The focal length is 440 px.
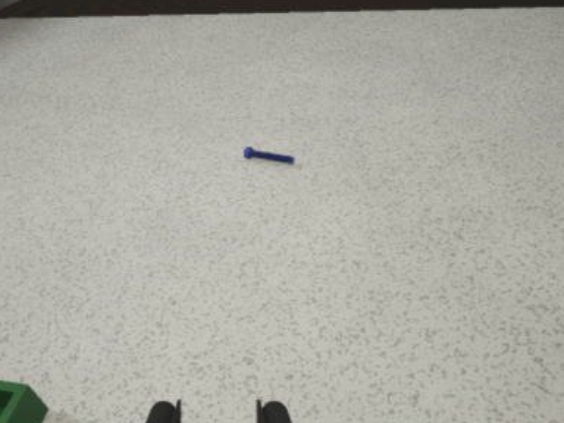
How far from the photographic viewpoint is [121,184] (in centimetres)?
33.2

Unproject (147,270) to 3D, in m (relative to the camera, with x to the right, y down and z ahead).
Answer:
(-0.083, 0.036, 0.260)

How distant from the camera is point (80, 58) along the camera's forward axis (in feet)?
1.837

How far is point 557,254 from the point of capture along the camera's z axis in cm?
25.6

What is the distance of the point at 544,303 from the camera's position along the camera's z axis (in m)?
0.232

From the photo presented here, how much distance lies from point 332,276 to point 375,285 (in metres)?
0.023

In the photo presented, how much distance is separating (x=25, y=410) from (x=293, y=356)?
12.4 cm

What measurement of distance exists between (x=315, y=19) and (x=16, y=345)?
0.507 m

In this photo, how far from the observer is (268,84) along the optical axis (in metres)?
0.446

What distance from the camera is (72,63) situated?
1.791 ft

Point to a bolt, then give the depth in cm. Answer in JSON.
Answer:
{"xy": [268, 156], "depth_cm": 33.7}

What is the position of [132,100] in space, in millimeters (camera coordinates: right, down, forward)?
(-157, -116, 446)

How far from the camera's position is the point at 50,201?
1.052 ft

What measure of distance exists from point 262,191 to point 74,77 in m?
0.343

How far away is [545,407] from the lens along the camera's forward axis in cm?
19.3
